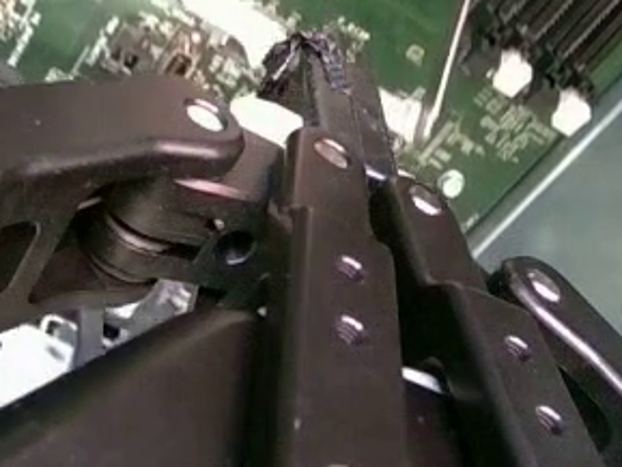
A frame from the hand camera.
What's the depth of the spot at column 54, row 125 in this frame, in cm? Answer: 10
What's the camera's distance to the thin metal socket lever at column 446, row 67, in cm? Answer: 23
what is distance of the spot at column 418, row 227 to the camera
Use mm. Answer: 127
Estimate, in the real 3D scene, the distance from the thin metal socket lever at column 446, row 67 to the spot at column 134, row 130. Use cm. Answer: 15
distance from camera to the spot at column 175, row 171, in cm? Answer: 11
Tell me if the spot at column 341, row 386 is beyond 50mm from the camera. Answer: yes
